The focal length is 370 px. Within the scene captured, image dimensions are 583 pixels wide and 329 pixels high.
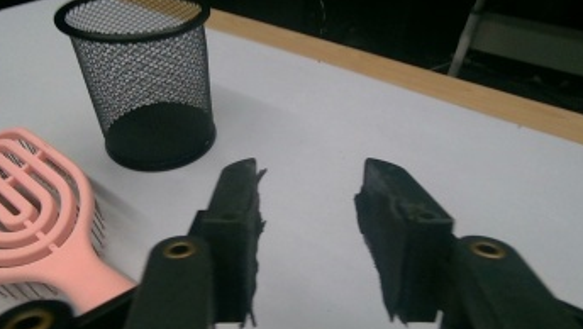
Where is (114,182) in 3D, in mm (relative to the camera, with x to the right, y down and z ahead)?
(-120, 12, 245)

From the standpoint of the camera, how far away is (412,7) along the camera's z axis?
1.547m

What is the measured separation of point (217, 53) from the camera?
0.404 m

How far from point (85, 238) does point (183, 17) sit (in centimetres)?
15.1

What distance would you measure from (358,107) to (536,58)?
1.513 meters

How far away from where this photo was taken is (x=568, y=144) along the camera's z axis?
0.306 m

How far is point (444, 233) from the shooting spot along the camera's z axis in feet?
0.240

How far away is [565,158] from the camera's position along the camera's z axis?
11.45 inches

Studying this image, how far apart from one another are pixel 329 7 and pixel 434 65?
0.558m

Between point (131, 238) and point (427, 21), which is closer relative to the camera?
point (131, 238)

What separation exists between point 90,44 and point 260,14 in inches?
67.39

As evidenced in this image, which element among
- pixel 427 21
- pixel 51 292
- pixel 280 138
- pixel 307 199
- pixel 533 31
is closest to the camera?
pixel 51 292

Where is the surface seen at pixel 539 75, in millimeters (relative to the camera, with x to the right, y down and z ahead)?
(1174, -421, 1773)

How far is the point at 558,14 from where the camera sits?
1.443m

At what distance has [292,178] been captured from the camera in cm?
25.7

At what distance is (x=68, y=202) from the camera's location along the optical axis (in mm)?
184

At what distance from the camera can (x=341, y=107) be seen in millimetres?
330

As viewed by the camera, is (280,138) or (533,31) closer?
(280,138)

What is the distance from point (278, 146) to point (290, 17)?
1588 millimetres

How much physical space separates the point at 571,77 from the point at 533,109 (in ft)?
5.531

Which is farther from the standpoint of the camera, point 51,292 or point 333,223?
point 333,223

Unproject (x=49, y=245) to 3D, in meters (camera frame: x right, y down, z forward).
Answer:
(-0.116, 0.039, 0.171)

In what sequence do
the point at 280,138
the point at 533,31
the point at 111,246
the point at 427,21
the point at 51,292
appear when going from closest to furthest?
1. the point at 51,292
2. the point at 111,246
3. the point at 280,138
4. the point at 533,31
5. the point at 427,21
